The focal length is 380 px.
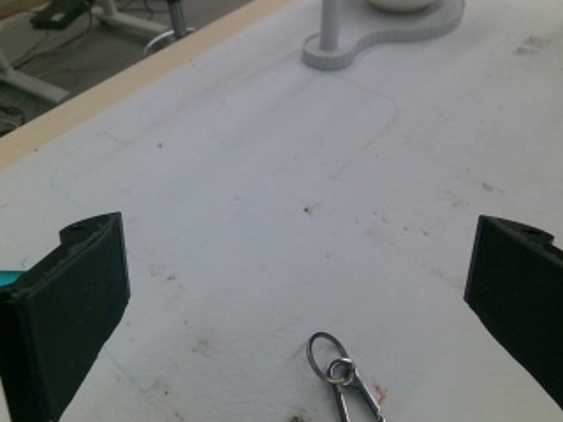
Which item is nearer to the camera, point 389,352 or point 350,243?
point 389,352

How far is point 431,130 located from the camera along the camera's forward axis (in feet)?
1.20

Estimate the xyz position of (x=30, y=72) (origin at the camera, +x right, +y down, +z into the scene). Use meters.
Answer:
(-1.114, -0.614, 1.621)

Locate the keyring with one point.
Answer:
[342,377]

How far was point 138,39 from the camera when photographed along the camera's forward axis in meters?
1.78

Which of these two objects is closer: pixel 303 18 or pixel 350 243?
pixel 350 243

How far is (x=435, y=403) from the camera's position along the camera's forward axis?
0.22 meters

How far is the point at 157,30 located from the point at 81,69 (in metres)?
0.39

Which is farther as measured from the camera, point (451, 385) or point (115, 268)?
point (451, 385)

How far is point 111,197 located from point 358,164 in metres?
0.21

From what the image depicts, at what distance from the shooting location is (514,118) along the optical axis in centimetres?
37.5

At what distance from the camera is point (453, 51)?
45.1 cm

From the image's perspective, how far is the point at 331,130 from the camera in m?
0.37

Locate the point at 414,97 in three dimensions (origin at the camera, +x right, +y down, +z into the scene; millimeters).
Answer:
(135, -116, 398)

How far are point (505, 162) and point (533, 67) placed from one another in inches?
6.55

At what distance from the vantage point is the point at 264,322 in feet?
0.82

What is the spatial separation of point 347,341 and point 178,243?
0.14 m

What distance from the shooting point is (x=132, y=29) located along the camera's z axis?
5.907 feet
